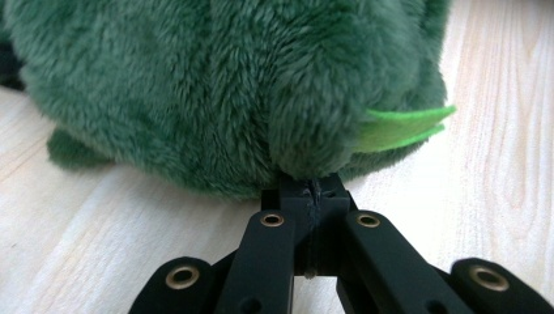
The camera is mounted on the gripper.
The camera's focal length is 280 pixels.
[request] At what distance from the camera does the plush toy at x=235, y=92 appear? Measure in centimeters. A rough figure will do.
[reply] 7
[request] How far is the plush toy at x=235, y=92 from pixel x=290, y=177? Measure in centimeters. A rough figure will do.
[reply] 3
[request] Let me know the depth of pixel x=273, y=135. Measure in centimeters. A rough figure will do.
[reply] 8
